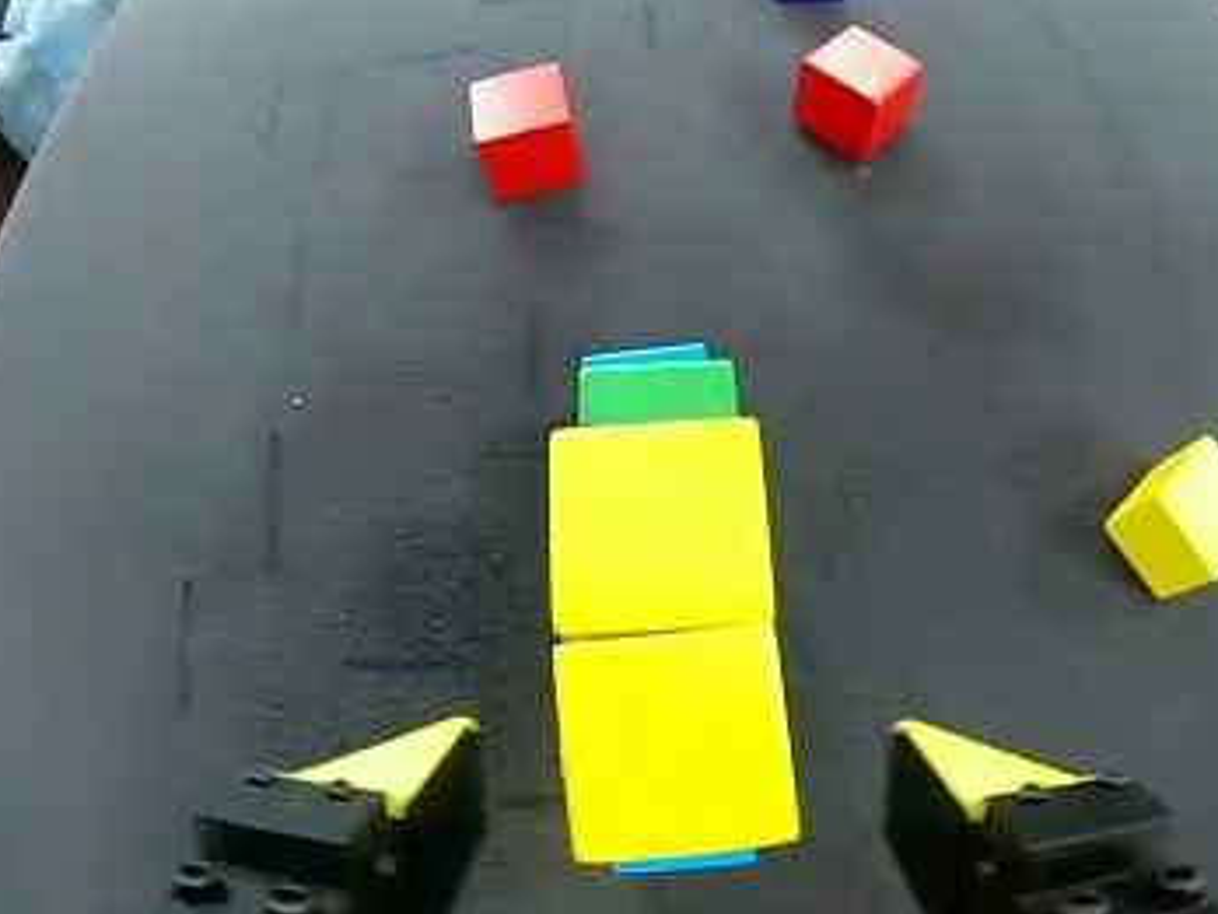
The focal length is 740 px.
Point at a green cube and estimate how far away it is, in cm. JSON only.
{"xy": [666, 390], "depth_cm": 14.1}
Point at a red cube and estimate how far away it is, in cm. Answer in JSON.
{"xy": [862, 82], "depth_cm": 20.8}
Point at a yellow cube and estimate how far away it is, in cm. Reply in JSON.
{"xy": [1188, 520], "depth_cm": 15.8}
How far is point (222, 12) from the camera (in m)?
0.289
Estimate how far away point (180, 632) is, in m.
0.183
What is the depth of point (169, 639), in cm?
18.2
